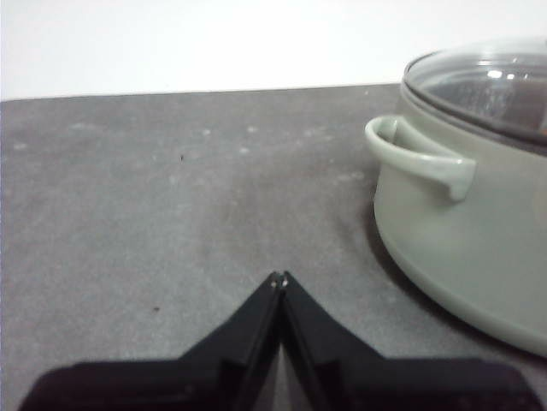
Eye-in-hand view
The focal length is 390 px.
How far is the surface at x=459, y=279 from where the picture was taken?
0.226 metres
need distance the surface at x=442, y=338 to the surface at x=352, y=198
0.176 metres
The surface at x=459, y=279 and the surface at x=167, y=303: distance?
0.192 metres
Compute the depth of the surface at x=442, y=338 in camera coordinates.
0.251 metres
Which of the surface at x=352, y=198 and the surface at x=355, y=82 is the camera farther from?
The surface at x=355, y=82
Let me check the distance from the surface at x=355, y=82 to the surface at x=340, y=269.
0.544 metres
